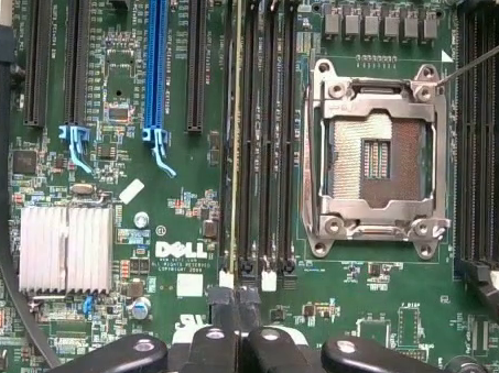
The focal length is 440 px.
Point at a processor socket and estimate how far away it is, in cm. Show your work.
Position in the image: (373, 158)
Edges: (374, 240), (378, 79)
Size in the image = √((378 - 374)² + (240 - 79)²) = 161 px
Real size ≈ 8.4 cm
Depth = focal length × real size / size in the image = 440 × 8.4 / 161 = 23.0 cm
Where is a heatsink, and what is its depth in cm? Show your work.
Position in the image: (65, 241)
Edges: (20, 250), (111, 250)
Size in the image = 111 - 20 = 91 px
Real size ≈ 4.5 cm
Depth = focal length × real size / size in the image = 440 × 4.5 / 91 = 21.8 cm
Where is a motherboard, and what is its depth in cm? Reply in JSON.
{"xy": [234, 122], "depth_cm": 22.4}
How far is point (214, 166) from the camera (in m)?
0.226
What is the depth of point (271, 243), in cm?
22.2
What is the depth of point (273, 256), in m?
0.221
